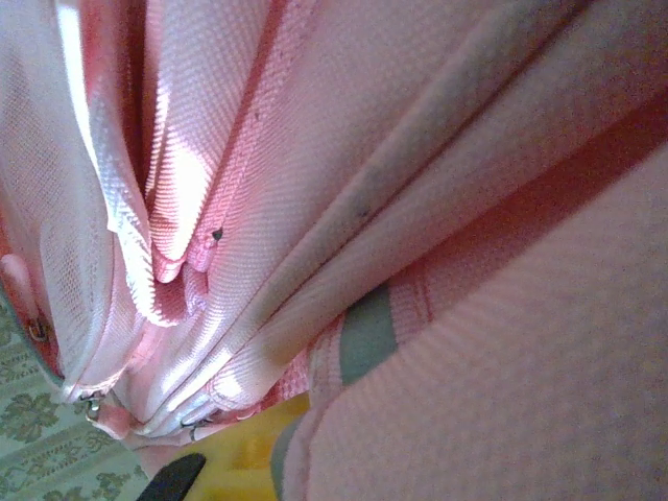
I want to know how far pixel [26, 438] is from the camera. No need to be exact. 22 inches, roughly.
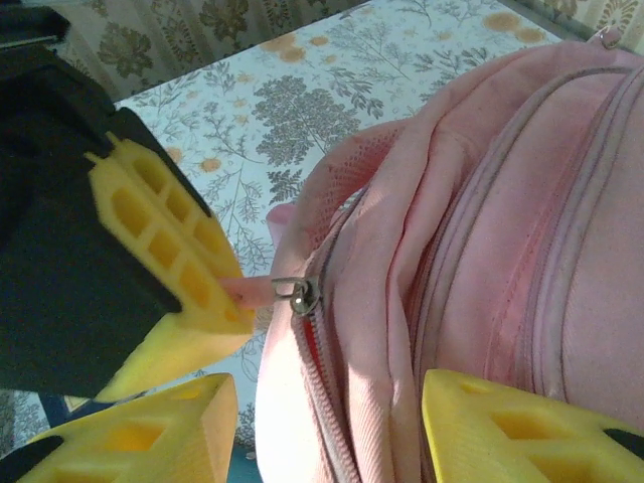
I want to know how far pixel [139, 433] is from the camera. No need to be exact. 3 inches, roughly.
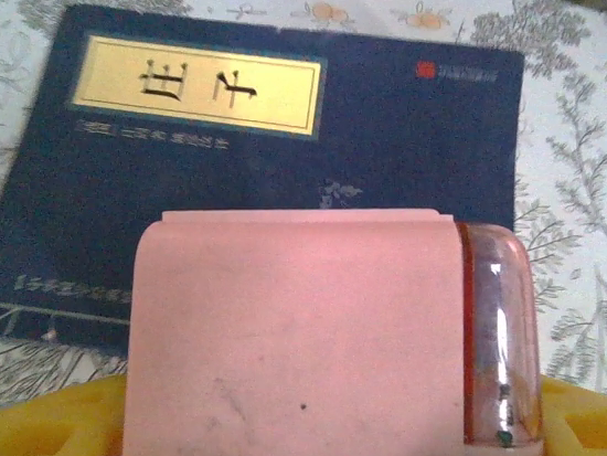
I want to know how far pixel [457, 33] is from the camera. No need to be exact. 9 inches, roughly.
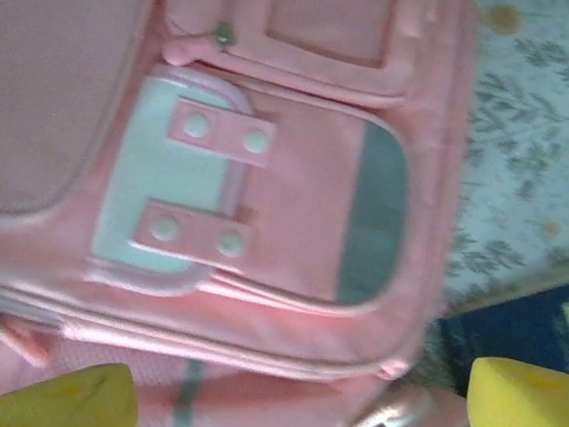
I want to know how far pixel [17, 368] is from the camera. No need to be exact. 10 inches, roughly.
